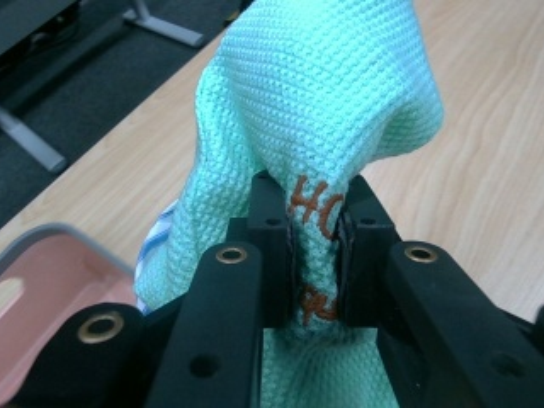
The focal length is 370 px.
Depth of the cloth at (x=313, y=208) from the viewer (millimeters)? 88 millimeters.
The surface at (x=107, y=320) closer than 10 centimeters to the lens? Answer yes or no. Yes.
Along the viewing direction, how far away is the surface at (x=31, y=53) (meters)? 1.667 meters.
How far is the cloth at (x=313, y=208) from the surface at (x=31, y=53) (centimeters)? 203.5 centimeters.
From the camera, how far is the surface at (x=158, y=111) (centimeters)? 46.1 centimeters.
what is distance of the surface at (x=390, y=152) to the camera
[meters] 0.110 meters.
